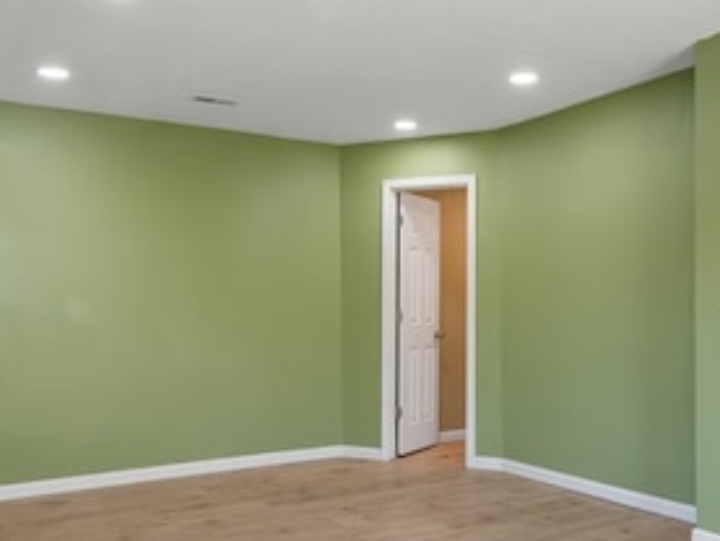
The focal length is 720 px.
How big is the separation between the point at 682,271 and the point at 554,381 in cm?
122

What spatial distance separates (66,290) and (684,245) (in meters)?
3.90

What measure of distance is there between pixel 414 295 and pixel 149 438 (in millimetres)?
2288

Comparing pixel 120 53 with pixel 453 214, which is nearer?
pixel 120 53

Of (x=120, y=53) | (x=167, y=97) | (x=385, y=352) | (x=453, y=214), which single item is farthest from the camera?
(x=453, y=214)

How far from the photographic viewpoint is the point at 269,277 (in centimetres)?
565

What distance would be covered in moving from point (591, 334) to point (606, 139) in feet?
4.06

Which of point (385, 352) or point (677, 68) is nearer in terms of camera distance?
point (677, 68)

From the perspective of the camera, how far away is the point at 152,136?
17.4 feet

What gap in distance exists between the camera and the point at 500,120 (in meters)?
5.12

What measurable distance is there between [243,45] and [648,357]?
283cm

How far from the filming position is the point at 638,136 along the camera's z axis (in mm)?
4251

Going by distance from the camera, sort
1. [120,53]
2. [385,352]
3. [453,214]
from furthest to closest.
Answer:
[453,214] > [385,352] > [120,53]

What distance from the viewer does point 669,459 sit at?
3947 mm

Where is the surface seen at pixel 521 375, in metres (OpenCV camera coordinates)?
(1.18, 0.77, 5.06)

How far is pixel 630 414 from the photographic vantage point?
4217mm

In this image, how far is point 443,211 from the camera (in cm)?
689

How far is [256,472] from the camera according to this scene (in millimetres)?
5301

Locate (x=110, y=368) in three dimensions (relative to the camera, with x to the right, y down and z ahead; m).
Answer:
(-1.66, 0.68, 5.05)

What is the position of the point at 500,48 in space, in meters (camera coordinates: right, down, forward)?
(0.73, -1.10, 3.65)

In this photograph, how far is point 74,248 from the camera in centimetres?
500

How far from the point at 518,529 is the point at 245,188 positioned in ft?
10.5
